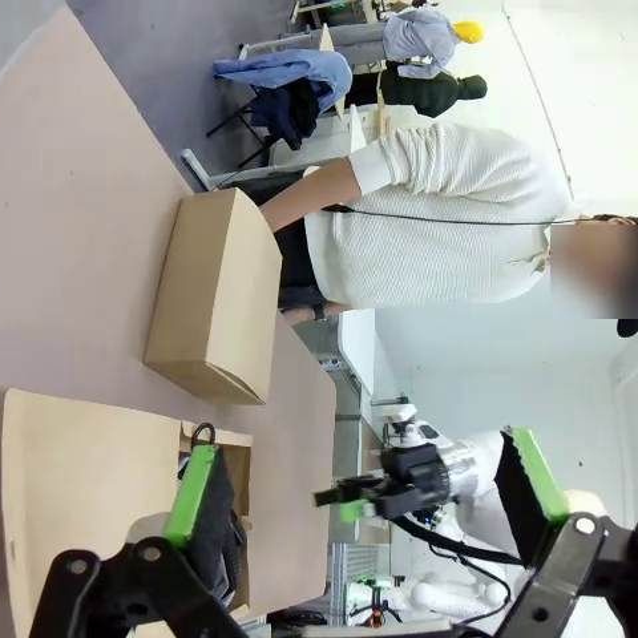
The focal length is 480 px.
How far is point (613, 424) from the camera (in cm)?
339.3
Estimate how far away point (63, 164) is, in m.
0.404
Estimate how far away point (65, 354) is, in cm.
40.9
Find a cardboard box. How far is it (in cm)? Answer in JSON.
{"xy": [212, 335], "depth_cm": 52.3}
